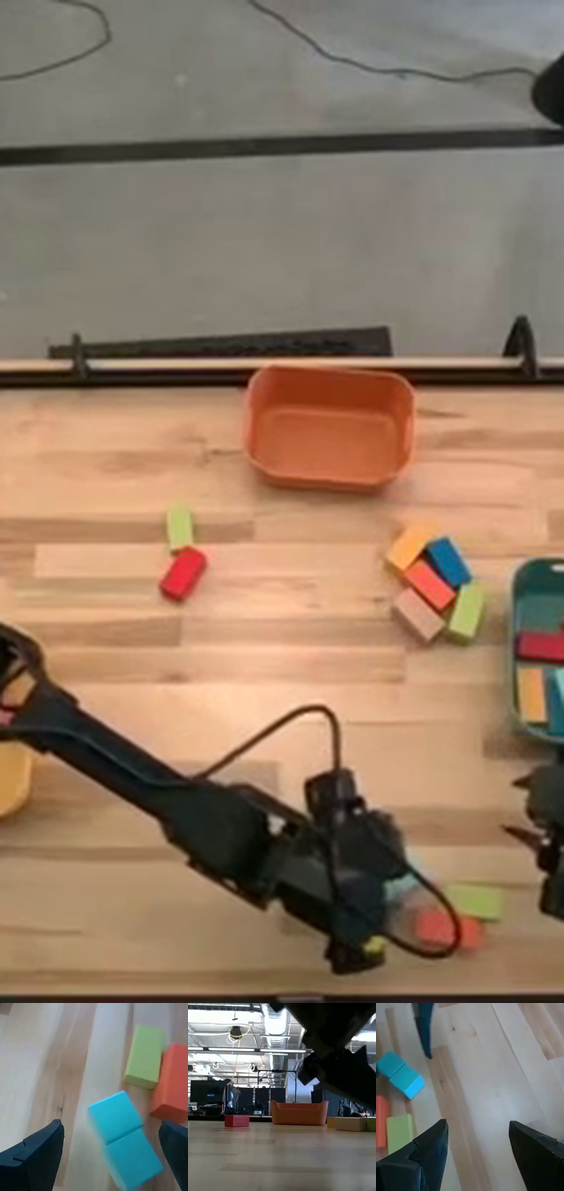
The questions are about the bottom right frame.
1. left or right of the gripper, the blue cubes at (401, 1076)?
left
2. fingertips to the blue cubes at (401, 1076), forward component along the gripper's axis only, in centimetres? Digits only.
11.3
